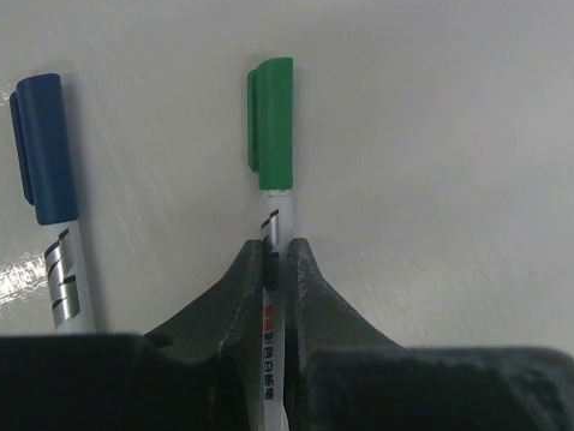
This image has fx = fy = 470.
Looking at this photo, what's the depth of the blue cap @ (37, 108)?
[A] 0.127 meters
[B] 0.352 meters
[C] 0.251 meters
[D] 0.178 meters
A
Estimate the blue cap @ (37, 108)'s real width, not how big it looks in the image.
0.014 meters
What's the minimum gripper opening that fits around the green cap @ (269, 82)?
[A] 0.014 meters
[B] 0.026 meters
A
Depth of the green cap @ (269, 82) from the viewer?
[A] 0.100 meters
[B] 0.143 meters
B
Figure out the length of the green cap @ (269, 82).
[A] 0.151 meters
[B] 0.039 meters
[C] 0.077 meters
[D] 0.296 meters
B
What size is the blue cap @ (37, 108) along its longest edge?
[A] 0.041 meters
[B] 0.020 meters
A
